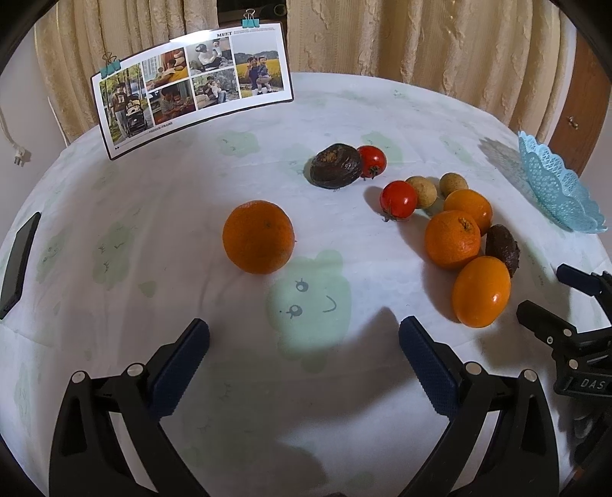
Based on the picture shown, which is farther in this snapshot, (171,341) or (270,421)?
(171,341)

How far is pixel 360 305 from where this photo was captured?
0.12 metres

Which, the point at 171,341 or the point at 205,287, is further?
the point at 205,287

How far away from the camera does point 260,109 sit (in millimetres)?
295

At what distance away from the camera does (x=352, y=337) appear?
11.4 cm

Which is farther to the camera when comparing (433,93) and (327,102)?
(433,93)

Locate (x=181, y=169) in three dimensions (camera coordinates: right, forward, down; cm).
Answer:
(-12.2, 20.4, -8.3)

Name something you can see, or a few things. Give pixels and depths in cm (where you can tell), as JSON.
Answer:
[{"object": "round table", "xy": [344, 382], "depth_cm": 10.0}, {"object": "black phone", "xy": [17, 264]}, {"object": "photo card", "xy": [191, 86], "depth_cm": 24.2}, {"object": "lone orange", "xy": [258, 237], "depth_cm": 11.4}]

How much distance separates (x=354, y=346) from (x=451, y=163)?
0.24 meters

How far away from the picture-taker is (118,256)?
141 millimetres

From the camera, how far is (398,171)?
0.20 meters

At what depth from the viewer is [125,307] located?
0.386 feet

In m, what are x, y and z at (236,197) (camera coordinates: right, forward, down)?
(-0.052, 0.175, -0.043)

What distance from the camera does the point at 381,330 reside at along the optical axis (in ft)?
0.38

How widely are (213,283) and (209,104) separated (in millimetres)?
281

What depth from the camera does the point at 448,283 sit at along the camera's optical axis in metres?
0.13

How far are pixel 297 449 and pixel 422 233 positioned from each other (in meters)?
0.16

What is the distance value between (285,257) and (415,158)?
19.1 cm
